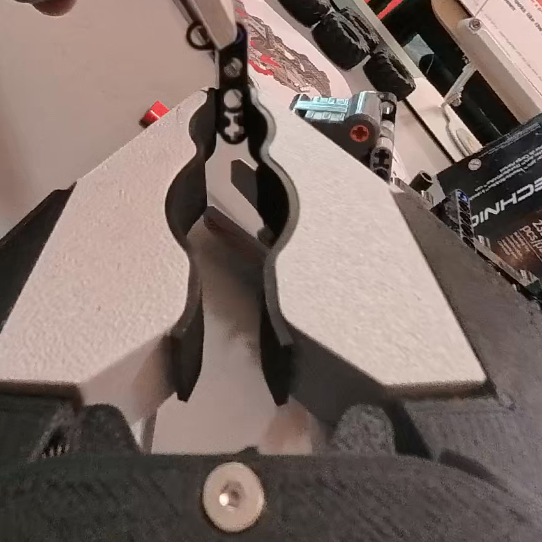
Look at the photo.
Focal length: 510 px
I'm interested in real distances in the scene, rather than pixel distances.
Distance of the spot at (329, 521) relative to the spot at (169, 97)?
22.7 cm.
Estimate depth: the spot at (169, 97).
24.5 cm.
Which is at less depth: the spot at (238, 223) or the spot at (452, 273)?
The spot at (452, 273).
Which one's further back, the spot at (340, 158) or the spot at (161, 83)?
The spot at (161, 83).
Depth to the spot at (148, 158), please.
9.9 cm.
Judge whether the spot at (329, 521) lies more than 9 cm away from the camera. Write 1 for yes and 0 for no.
0
